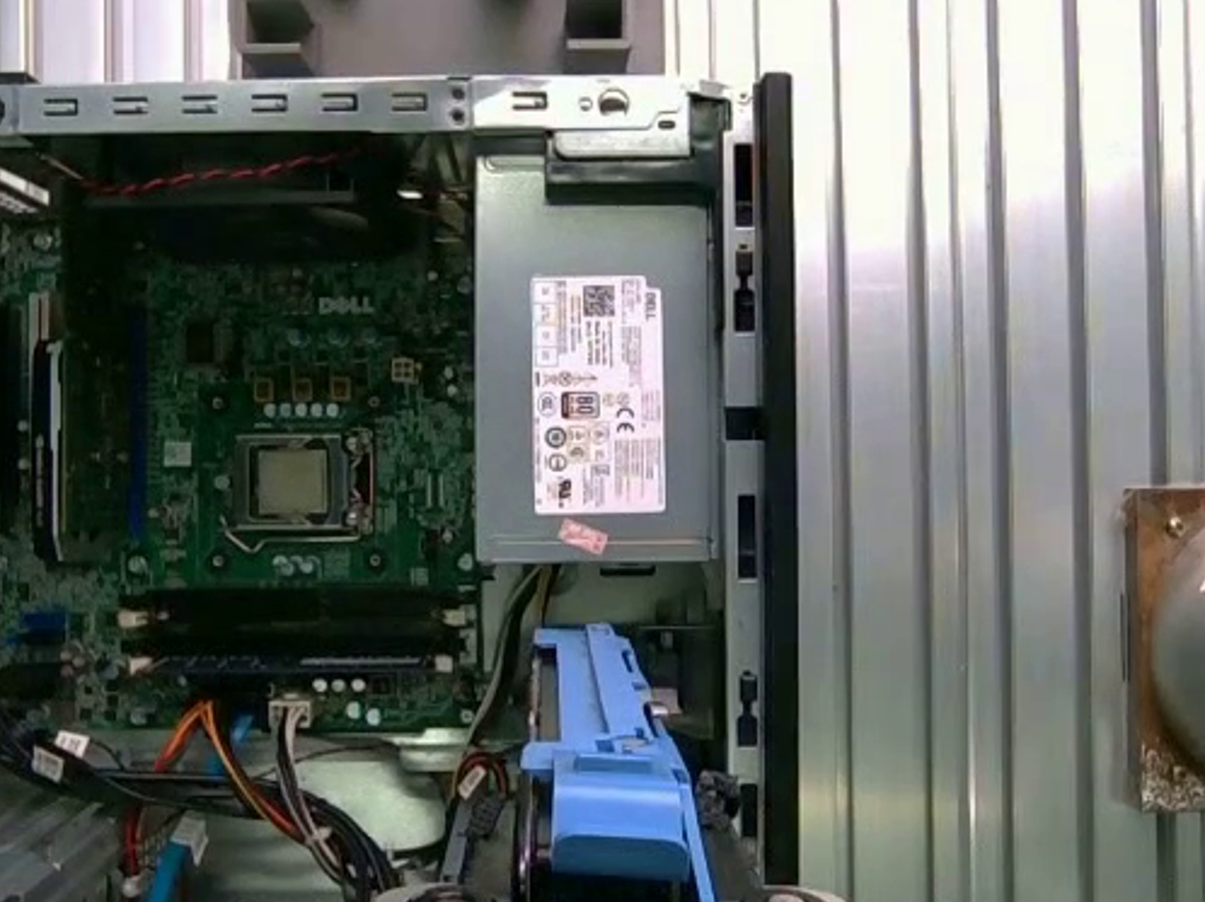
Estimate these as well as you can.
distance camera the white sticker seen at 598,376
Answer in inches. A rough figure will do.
12 inches
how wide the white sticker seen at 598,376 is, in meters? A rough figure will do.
0.04 meters
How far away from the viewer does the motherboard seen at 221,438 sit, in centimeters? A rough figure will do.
45 centimeters
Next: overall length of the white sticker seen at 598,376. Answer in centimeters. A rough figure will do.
8 centimeters
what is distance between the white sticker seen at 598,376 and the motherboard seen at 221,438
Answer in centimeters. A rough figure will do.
22 centimeters
